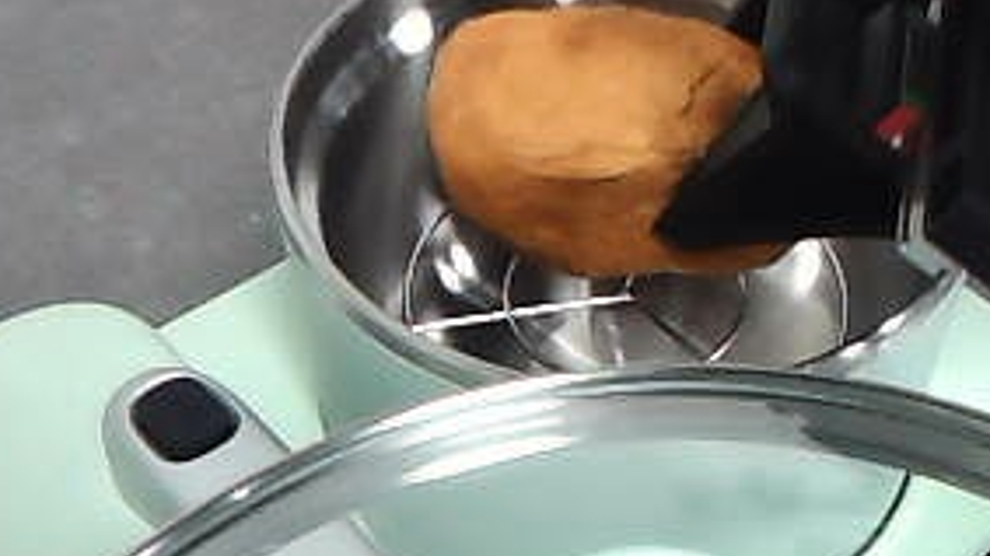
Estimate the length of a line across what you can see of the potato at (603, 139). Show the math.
Real span ≈ 6.5 cm
Edges: (432, 143), (715, 137)
Span in pixels = √((715 − 432)² + (143 − 137)²) = 283 px
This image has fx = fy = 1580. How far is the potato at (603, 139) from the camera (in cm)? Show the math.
Depth = focal length × real span ÷ span in pixels = 1580 × 6.5 ÷ 283 = 36.3 cm
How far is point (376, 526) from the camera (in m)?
0.34
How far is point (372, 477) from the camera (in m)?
0.19
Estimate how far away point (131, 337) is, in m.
0.38
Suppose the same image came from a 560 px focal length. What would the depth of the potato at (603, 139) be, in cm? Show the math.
Depth = focal length × real span ÷ span in pixels = 560 × 6.5 ÷ 283 = 12.9 cm
